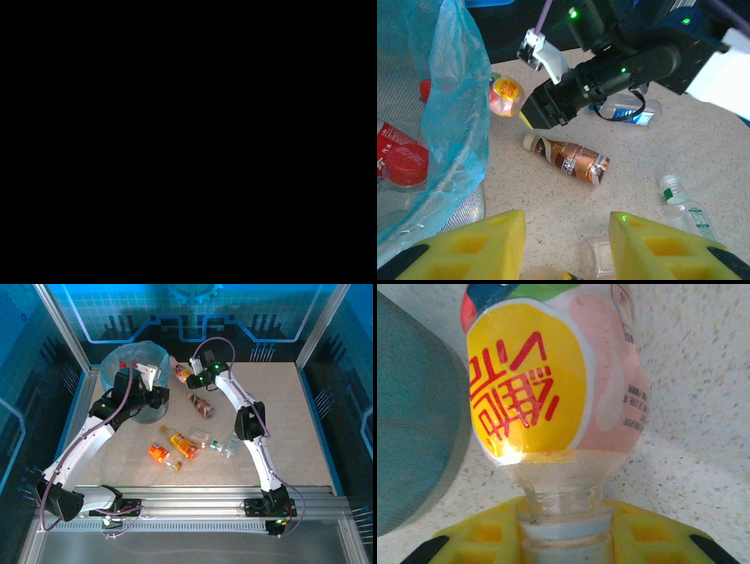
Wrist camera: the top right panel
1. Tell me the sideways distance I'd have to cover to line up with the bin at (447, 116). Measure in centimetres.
Roughly 7.5 centimetres left.
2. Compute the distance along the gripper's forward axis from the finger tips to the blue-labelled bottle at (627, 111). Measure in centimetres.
Estimated 40.7 centimetres.
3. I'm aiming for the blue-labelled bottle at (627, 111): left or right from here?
The answer is right.
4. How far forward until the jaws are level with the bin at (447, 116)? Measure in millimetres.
That'd be 63 millimetres.
